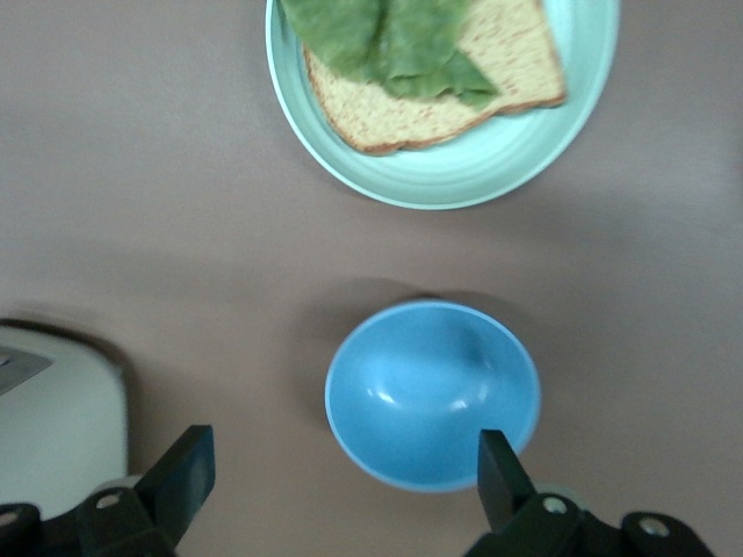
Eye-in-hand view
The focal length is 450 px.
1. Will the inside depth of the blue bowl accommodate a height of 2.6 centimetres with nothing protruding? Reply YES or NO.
YES
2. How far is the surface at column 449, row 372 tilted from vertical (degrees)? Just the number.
85
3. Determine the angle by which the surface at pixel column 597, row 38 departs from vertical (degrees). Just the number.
48
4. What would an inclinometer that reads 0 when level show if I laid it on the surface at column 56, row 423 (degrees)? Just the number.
88
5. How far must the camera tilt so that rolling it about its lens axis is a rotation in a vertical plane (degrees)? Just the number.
75
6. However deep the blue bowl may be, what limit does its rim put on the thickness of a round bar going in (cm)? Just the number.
12.3
